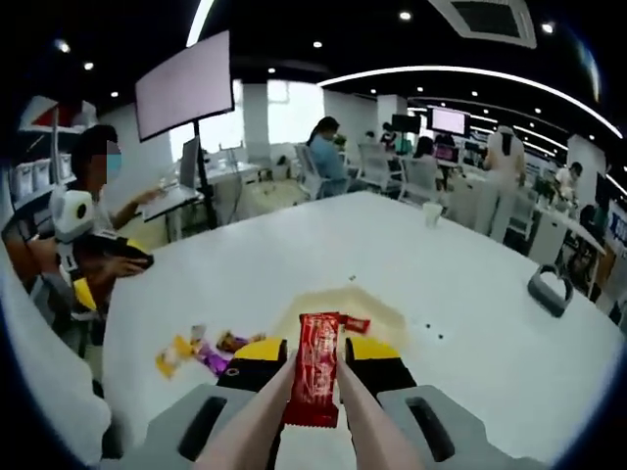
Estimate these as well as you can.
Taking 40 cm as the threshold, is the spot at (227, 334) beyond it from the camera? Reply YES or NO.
NO.
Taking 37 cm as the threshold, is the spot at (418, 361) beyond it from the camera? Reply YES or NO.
NO.
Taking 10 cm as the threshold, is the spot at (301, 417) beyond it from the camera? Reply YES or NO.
NO.
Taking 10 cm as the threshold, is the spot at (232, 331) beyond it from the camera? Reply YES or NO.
YES.
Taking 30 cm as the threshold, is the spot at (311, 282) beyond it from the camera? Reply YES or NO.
NO.
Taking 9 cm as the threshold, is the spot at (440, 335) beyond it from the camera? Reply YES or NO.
YES.
